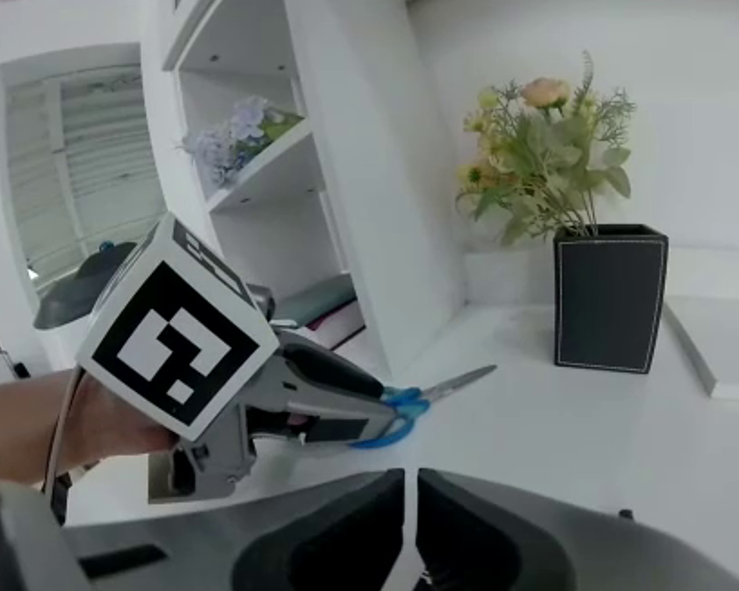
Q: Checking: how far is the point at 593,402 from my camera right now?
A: ~0.156 m.
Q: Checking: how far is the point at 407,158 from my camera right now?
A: ~0.309 m.
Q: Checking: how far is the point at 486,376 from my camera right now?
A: ~0.232 m.
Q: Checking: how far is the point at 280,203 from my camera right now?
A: ~0.482 m.
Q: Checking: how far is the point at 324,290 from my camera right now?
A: ~0.451 m.
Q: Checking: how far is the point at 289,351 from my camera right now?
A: ~0.195 m.
